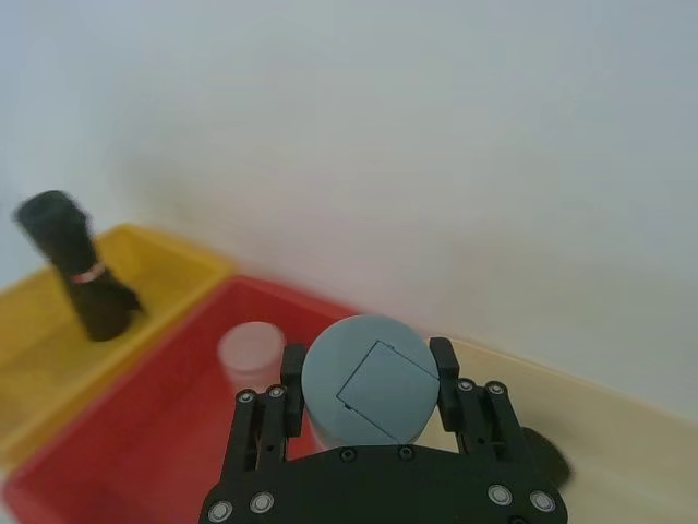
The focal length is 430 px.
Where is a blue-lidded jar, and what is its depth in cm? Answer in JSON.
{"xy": [369, 376], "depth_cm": 14.3}
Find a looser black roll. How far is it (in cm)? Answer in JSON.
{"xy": [83, 278], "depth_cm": 40.0}
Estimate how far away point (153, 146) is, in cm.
44.0
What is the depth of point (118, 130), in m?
0.455
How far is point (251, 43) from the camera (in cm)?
30.4
